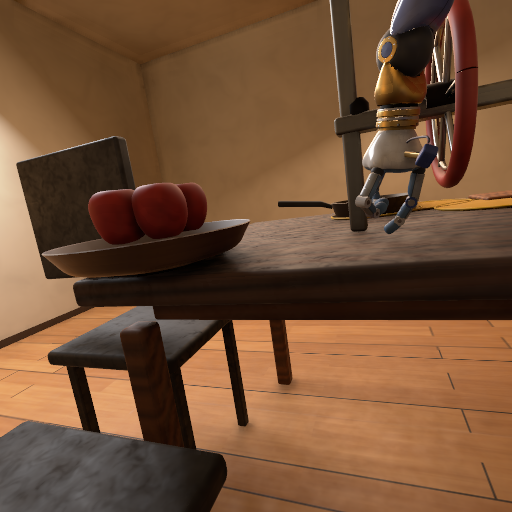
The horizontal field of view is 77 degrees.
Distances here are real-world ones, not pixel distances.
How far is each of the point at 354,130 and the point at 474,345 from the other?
1434mm

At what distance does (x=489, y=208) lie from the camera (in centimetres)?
72.2

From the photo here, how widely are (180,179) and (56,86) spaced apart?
5.507ft

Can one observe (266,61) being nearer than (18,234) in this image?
No

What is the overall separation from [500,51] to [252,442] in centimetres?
386.8

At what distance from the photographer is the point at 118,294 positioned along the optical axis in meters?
0.533

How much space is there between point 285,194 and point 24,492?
3702 mm

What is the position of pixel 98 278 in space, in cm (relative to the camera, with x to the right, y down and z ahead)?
(-27.8, 4.0, 56.6)

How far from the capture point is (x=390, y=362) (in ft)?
4.953

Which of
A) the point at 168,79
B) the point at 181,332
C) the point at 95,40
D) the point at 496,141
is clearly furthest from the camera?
the point at 168,79

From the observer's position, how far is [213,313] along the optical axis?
1.915ft

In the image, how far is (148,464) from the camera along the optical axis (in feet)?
1.517

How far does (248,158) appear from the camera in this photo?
3983 mm

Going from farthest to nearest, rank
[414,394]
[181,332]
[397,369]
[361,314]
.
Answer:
[397,369] → [414,394] → [181,332] → [361,314]

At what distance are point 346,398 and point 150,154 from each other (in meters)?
3.979

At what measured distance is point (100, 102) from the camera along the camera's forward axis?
11.646ft

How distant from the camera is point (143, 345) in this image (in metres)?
0.596

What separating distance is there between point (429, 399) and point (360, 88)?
3224mm

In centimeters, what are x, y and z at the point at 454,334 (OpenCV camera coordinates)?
(104.4, 41.3, 168.4)

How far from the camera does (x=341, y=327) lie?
1.965 m

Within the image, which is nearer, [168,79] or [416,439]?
[416,439]

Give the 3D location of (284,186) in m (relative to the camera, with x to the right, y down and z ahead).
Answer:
(0.348, -0.848, 3.902)
